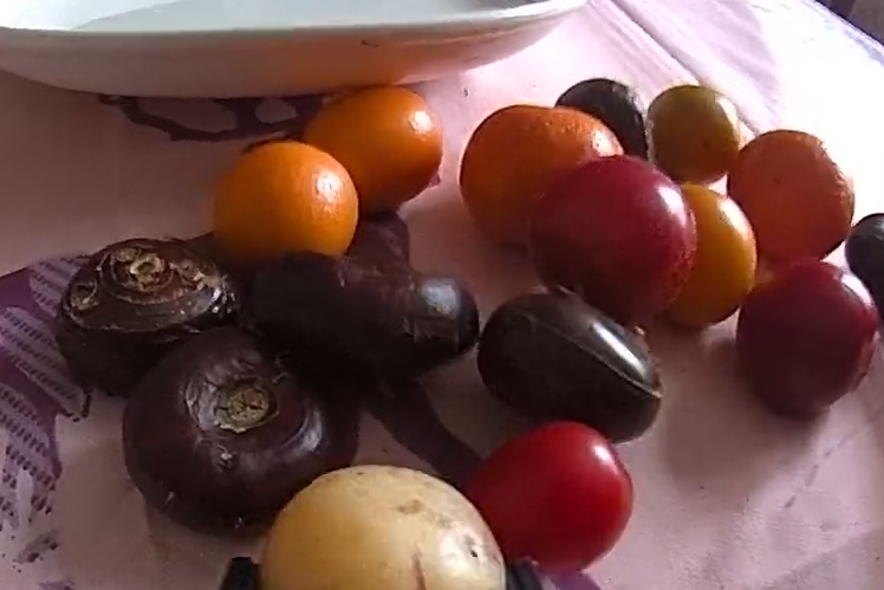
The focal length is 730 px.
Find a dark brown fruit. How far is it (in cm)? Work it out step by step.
Pixel: (554, 356)
Edges: (481, 337), (660, 386)
Apparent span = sqrt((660 - 481)^2 + (386 - 337)^2) = 186 px
Real span: about 3.8 cm
Depth = focal length * real span / apparent span = 730 * 3.8 / 186 = 14.9 cm
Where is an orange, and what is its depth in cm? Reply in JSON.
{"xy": [521, 148], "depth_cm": 17.8}
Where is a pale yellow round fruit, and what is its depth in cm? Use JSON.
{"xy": [384, 575], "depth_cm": 10.3}
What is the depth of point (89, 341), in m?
0.145
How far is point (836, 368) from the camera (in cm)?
15.9
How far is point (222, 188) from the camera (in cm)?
17.1
